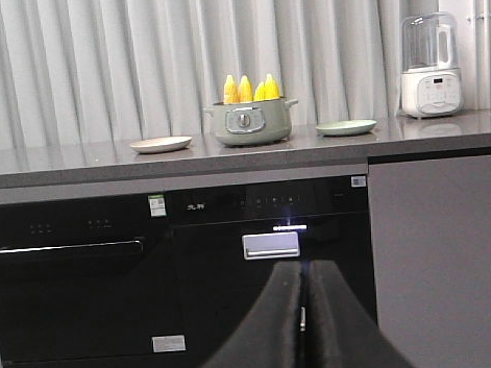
### Can you work out the 3D position of the white blender relative to the camera? Please use x right, y down, z forward and give the numbers in cm.
(44.4, -37.1, 184.1)

